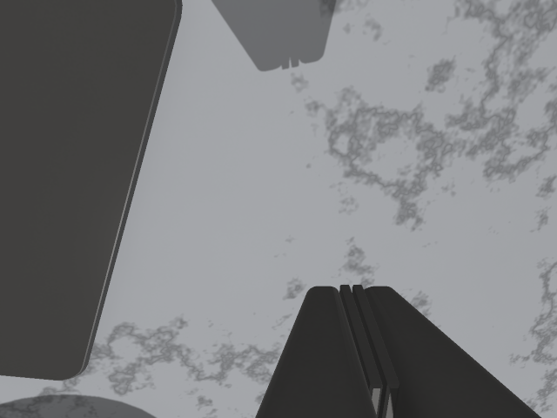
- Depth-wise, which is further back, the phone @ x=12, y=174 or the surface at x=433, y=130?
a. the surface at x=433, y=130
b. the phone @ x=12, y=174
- a
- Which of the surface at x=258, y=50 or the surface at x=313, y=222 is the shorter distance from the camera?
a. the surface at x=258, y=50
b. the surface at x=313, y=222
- a
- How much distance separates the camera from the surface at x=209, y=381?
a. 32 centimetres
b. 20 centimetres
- b
